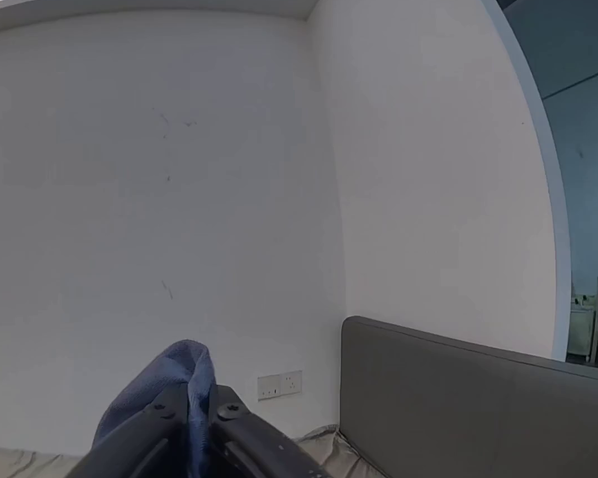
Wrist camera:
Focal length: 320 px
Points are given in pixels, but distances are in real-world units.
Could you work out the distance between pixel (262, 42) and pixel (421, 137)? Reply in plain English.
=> A straight line from pixel (262, 42) to pixel (421, 137) would be 84.2 centimetres long.
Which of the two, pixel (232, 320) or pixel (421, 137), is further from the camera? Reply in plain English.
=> Checking pixel (232, 320) against pixel (421, 137), the farther from the camera turns out to be pixel (232, 320).
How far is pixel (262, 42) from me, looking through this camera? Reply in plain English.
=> Relative to the camera, pixel (262, 42) sits at a depth of 124.0 centimetres.
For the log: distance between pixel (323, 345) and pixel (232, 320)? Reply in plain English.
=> distance from pixel (323, 345) to pixel (232, 320) is roughly 37.7 centimetres
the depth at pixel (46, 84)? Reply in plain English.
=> Pixel (46, 84) sits 87.5 centimetres from the camera.
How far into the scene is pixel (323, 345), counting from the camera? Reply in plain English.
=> Pixel (323, 345) lies at roughly 120.2 centimetres from the camera.
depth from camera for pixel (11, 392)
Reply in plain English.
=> The camera is separated from pixel (11, 392) by 71.8 centimetres.
